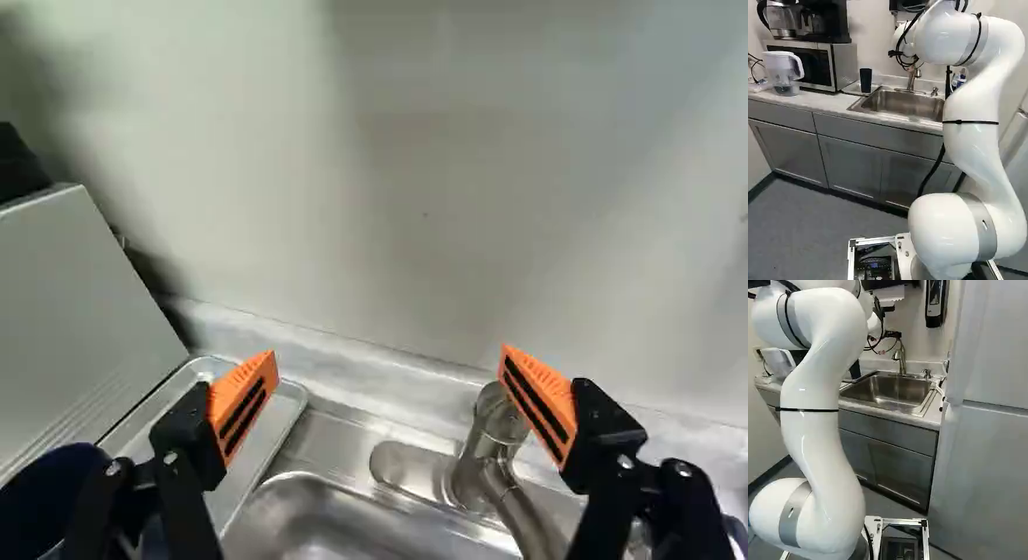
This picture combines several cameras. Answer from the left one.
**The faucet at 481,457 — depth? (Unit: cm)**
about 26 cm

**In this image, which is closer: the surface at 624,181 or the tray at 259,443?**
the surface at 624,181

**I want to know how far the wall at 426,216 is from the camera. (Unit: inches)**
about 11 in

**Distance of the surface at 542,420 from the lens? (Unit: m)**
about 0.13 m

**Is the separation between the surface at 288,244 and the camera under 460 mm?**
yes

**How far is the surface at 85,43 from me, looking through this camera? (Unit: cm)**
about 28 cm

